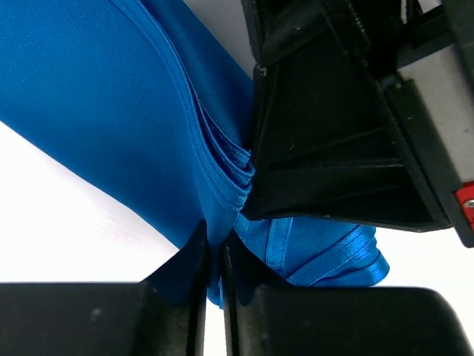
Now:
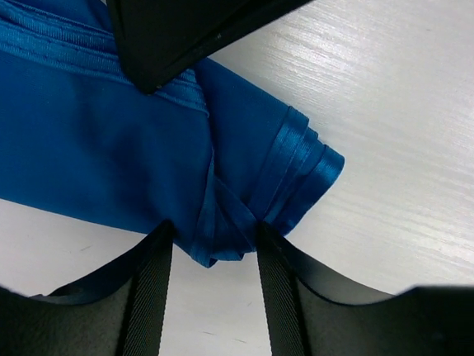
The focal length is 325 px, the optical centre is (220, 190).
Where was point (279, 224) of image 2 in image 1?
moved
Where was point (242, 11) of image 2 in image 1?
moved
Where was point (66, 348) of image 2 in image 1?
on the gripper
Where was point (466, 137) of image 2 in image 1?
out of view
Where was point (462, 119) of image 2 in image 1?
out of view
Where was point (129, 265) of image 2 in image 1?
on the gripper
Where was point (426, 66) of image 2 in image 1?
out of view
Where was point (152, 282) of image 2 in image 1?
on the gripper
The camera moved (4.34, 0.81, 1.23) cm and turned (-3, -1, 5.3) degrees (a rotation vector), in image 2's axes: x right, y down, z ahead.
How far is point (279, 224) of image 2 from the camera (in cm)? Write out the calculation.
Same point in image 1: it moved, so can't triangulate
Estimated depth ≈ 13.9 cm
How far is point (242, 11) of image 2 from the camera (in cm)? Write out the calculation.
Same point in image 1: it moved, so can't triangulate
Estimated depth ≈ 7.3 cm
